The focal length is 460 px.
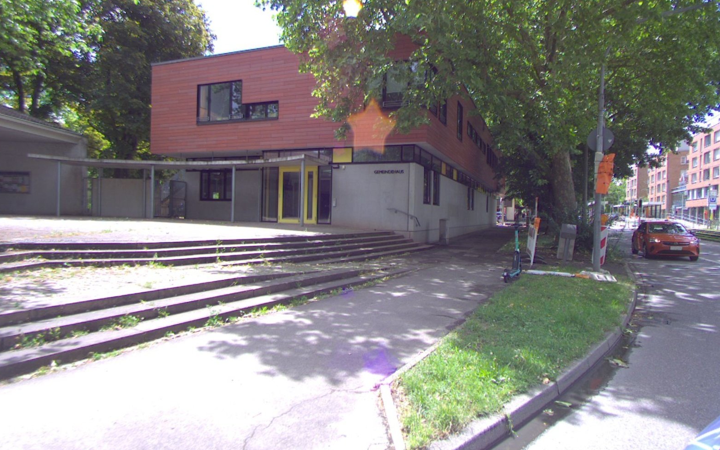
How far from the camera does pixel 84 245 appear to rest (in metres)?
7.84

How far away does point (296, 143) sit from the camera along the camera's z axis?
19.5m

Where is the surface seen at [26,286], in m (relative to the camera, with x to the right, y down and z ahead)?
(-4.10, 0.72, 5.45)

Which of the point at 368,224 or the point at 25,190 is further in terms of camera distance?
the point at 25,190

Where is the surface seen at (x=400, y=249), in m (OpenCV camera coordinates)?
(1.31, 0.77, 15.07)

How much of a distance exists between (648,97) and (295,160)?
71.0 feet

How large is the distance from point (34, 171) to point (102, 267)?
19.8m

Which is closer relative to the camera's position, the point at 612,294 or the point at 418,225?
the point at 612,294

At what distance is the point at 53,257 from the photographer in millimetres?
7269

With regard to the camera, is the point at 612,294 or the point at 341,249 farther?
the point at 341,249

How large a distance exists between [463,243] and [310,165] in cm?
763

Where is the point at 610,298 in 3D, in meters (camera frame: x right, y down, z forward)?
(4.09, 1.16, 7.65)

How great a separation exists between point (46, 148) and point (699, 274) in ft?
90.1

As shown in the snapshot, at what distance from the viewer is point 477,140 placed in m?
31.3

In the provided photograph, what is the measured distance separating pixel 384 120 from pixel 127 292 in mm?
8939

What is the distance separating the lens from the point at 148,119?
24.5 m

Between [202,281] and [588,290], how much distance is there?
6.60m

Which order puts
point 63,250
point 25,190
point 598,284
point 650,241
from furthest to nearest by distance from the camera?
point 25,190, point 650,241, point 598,284, point 63,250

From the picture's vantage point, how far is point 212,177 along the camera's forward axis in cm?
2631

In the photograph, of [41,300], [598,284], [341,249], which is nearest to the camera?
[41,300]

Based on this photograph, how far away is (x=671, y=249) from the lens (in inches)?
692

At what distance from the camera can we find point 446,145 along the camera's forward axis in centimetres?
2111

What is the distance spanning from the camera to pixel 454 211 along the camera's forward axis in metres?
26.7
